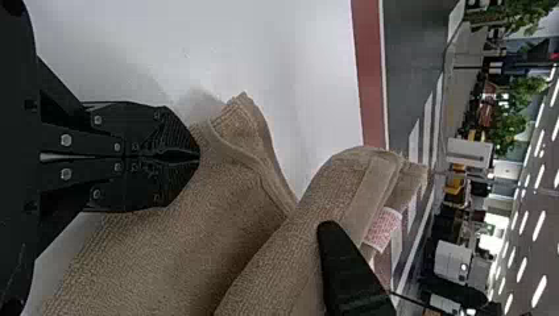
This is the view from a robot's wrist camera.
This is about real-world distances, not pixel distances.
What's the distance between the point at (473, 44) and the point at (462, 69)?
0.94 m
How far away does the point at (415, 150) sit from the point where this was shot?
3.85 m
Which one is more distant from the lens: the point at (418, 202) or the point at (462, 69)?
The point at (462, 69)
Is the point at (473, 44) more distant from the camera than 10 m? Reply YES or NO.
NO
